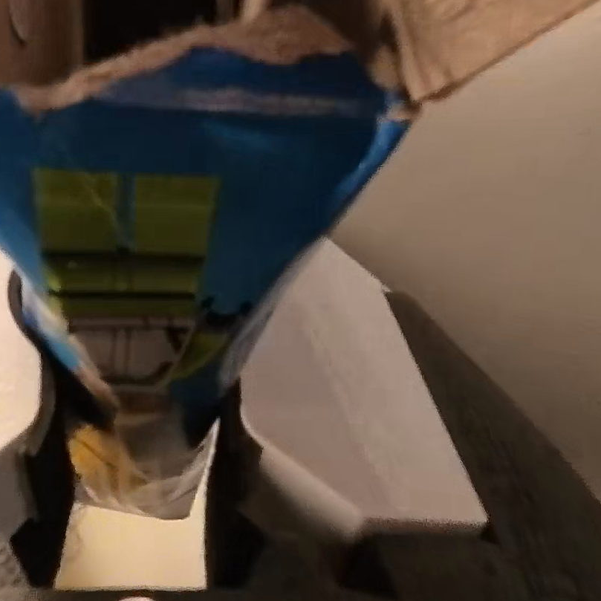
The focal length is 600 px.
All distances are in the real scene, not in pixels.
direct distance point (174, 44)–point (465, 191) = 6.4in
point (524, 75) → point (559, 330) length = 3.0in
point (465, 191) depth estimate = 7.7in
